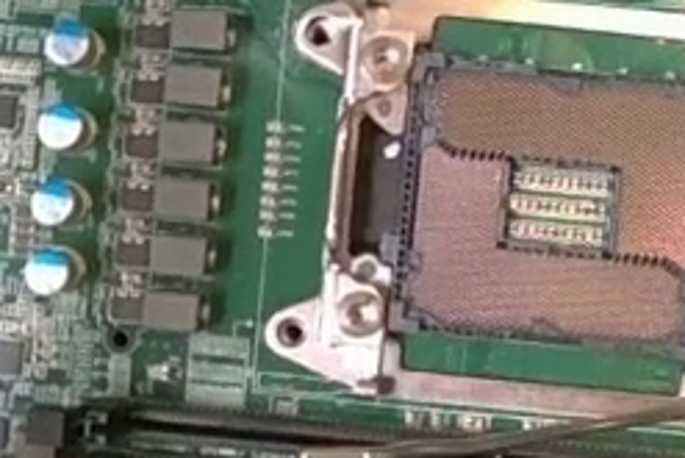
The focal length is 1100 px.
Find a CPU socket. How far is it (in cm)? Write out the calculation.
Location: (592, 212)
Opposite edges: (544, 412), (576, 2)
Apparent span = sqrt((576 - 544)^2 + (412 - 2)^2) = 411 px
Physical span ≈ 7.6 cm
Depth = focal length * physical span / apparent span = 1100 * 7.6 / 411 = 20.3 cm
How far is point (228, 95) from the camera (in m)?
0.203
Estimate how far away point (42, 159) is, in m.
0.205
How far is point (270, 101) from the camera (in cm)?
20.4
